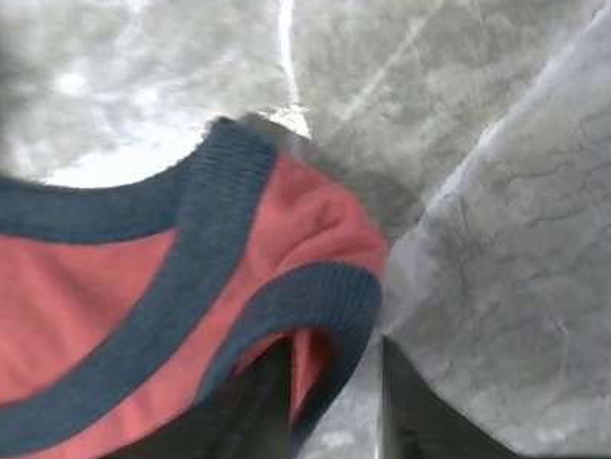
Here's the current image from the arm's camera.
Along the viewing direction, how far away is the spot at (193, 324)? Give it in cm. 16.0 centimetres
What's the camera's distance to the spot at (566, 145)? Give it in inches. 5.5 inches
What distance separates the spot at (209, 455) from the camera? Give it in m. 0.079 metres
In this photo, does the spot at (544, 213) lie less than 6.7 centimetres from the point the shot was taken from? No
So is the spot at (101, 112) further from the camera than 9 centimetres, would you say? Yes
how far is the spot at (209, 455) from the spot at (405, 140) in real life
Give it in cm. 9.3 centimetres
